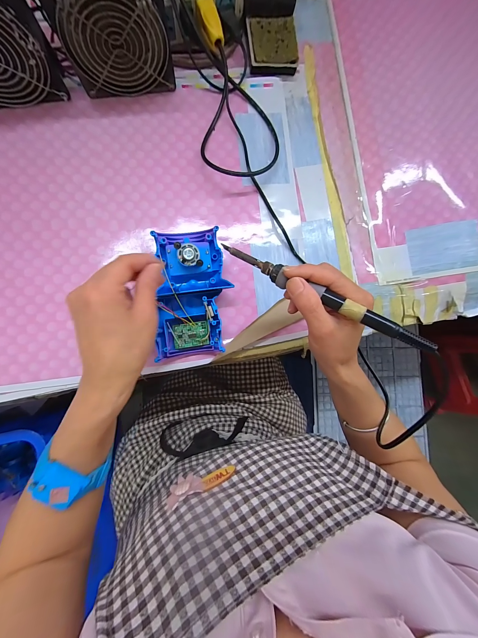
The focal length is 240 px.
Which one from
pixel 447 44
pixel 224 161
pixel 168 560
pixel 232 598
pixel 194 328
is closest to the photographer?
pixel 232 598

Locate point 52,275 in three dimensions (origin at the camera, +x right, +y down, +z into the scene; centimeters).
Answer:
(-23.7, -5.6, 30.8)

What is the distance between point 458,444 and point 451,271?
1541mm

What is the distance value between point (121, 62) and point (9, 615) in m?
0.546

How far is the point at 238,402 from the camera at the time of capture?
18.55 inches

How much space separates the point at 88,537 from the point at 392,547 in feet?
0.915

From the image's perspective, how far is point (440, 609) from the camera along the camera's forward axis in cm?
14.5

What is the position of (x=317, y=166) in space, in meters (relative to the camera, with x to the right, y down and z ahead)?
(0.118, -0.227, 0.362)

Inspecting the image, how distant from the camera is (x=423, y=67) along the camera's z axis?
373 millimetres

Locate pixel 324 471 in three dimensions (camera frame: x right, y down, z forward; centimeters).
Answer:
(8.4, 15.0, 23.8)

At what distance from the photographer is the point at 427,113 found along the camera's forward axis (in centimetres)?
36.5

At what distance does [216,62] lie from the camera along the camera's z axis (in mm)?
335

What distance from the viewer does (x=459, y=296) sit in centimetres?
36.2

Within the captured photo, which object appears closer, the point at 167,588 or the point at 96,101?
the point at 167,588

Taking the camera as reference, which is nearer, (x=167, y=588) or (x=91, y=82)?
(x=167, y=588)

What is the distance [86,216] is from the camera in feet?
1.056

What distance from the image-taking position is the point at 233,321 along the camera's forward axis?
33.4cm

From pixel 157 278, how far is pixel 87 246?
157 millimetres

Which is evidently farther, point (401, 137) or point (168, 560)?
point (401, 137)

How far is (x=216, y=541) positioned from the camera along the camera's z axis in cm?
17.9

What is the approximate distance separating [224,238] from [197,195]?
0.235 ft

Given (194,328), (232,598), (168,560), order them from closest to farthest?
(232,598), (168,560), (194,328)

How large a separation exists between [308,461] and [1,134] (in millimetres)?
547
